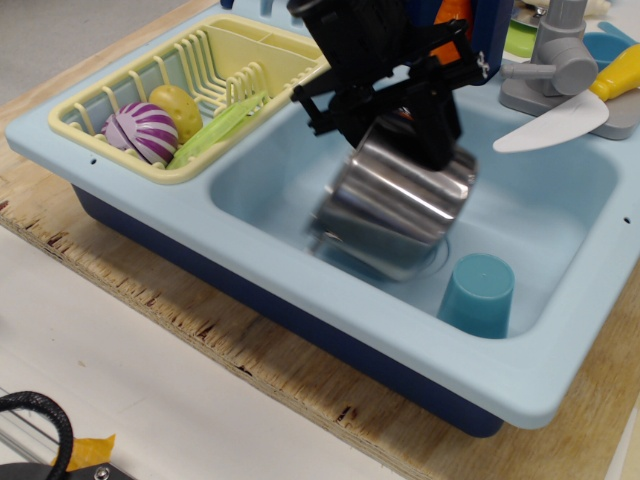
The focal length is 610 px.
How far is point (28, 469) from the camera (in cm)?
26.6
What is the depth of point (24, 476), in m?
0.264
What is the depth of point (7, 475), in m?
0.264
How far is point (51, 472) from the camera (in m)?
0.265
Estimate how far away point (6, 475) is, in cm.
26.4
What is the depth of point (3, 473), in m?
0.265
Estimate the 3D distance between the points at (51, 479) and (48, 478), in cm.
0.2
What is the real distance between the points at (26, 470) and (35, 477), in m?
0.006
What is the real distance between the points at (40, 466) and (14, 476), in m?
0.011
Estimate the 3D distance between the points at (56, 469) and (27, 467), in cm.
1.3
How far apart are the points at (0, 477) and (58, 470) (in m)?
0.025
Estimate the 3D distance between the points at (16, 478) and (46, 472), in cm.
1.3
